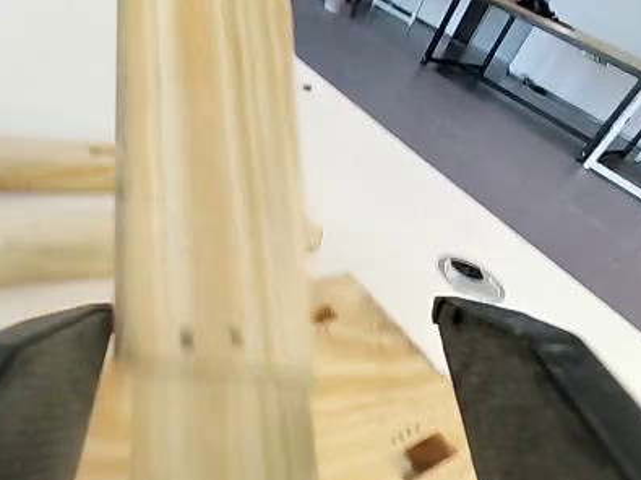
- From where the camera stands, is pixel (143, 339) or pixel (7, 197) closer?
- pixel (143, 339)
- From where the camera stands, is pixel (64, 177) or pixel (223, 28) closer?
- pixel (223, 28)
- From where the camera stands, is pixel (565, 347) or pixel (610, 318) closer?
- pixel (565, 347)
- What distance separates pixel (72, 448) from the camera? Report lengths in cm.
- 8.6 cm
